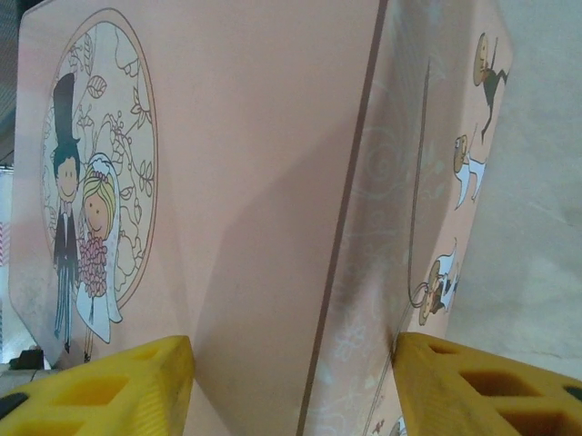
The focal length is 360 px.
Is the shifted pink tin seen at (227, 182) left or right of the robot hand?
left
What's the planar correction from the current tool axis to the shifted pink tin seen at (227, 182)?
left 16 millimeters, up 42 millimeters
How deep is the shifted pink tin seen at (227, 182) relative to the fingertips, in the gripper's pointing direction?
15 millimeters
